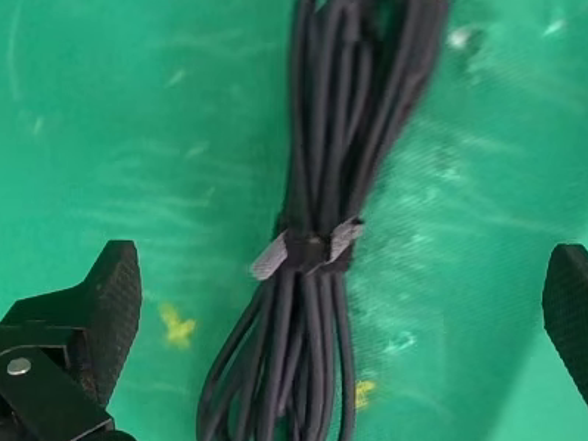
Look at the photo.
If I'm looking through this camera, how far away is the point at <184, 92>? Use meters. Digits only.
0.196
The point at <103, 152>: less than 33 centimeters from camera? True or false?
true
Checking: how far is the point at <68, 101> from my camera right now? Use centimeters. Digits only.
20.0
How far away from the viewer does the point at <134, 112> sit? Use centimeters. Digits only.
19.9
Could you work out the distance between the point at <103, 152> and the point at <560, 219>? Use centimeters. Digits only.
14.3
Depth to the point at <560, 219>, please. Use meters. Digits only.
0.193
